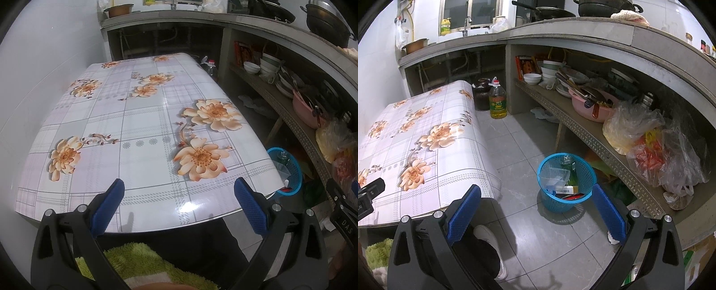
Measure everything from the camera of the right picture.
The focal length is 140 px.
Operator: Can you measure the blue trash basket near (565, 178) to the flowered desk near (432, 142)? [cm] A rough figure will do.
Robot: approx 47 cm
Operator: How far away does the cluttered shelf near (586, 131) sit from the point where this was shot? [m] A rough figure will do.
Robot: It's 0.53 m away.
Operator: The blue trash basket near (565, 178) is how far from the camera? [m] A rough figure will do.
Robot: Roughly 0.52 m.
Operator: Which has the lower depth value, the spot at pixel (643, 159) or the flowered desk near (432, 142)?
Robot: The flowered desk near (432, 142) is nearer the lens.
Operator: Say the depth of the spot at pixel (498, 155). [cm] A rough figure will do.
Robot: Its depth is about 90 cm.
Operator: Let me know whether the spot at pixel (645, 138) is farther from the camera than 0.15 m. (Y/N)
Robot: Y.
